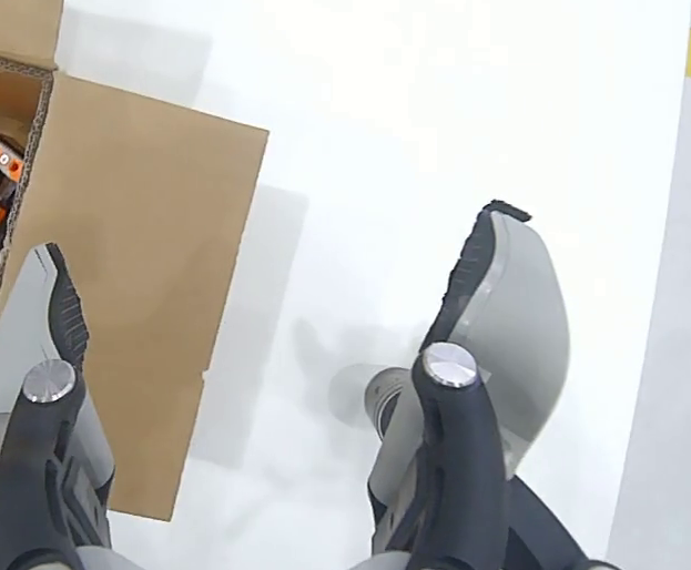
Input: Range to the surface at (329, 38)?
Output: 42.9 cm
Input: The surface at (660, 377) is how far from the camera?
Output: 111.4 cm
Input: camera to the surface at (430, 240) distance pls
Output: 44.4 cm
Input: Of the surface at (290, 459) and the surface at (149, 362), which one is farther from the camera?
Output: the surface at (290, 459)
